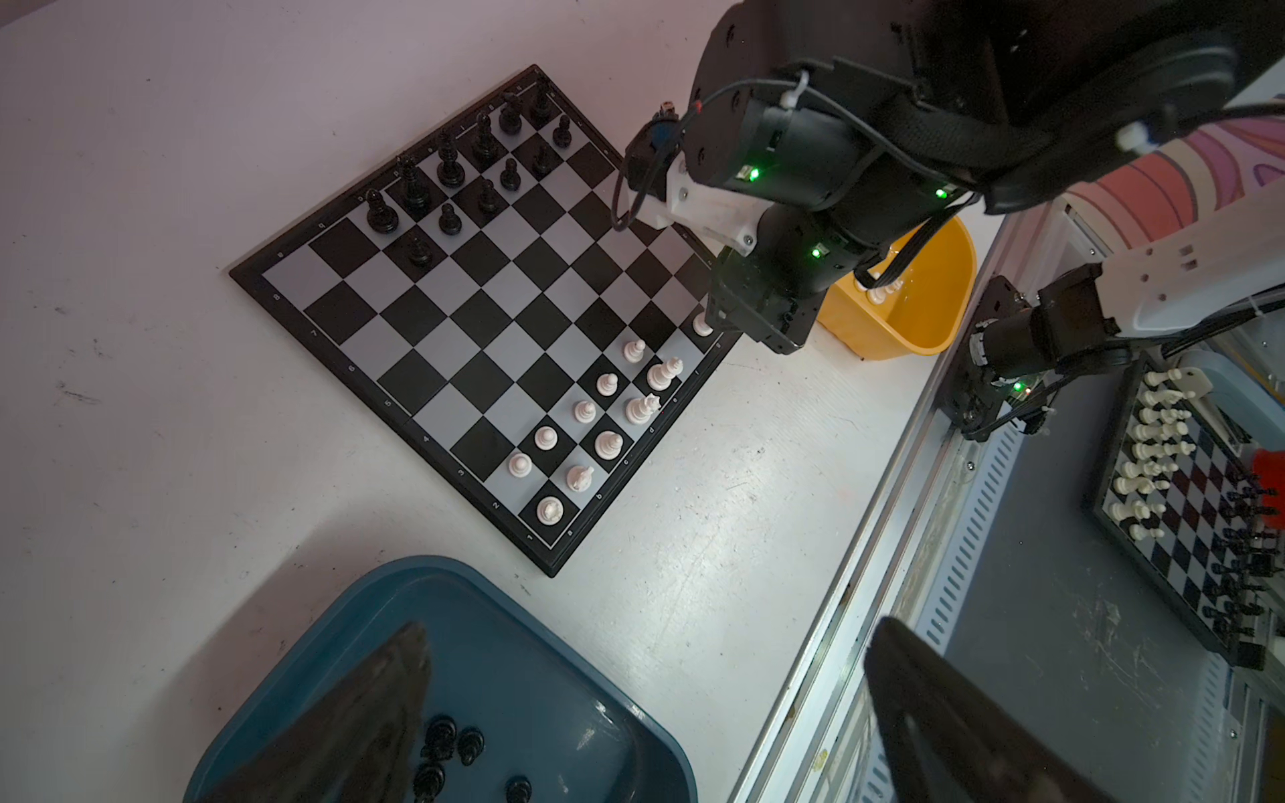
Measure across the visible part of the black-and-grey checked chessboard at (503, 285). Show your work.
Actual span ≈ 28.4 cm
Edges: (380, 168), (662, 436)
Span in pixels = sqrt((662 - 380)^2 + (436 - 168)^2) = 389 px
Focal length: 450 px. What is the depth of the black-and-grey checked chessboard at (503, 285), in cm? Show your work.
Depth = focal length * actual span / span in pixels = 450 * 28.4 / 389 = 32.9 cm
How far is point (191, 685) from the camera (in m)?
0.260
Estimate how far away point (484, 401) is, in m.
0.323
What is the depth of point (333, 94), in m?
0.350
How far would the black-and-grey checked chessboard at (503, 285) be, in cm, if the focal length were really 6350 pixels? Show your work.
Depth = focal length * actual span / span in pixels = 6350 * 28.4 / 389 = 463.6 cm
